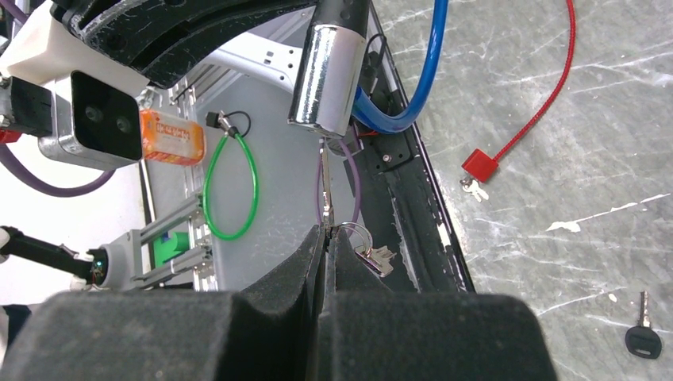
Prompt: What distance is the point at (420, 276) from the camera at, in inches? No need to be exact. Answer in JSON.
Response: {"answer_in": 19}

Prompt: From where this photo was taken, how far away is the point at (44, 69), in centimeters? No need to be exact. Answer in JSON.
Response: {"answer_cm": 16}

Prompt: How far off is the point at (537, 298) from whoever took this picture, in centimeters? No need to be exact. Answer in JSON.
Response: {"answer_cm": 40}

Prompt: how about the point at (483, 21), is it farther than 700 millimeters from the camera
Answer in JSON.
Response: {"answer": false}

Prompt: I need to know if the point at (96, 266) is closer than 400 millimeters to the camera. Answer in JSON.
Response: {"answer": false}

